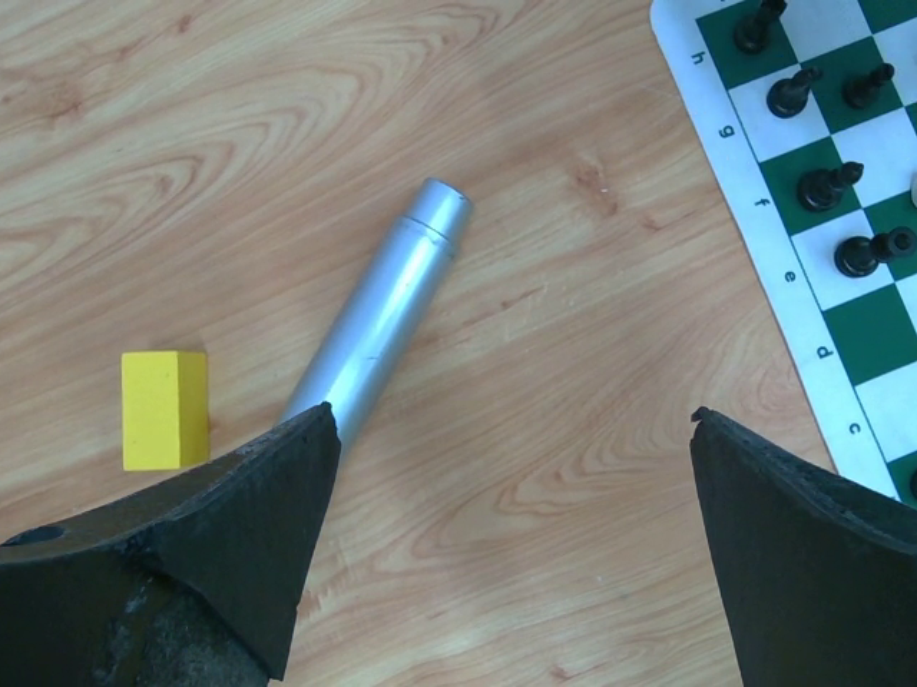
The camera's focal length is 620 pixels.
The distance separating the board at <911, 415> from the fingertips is 22.0 centimeters.
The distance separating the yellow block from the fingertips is 18.4 centimeters.
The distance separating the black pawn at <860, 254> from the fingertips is 20.1 centimeters.
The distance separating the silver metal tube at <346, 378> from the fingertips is 12.4 centimeters.
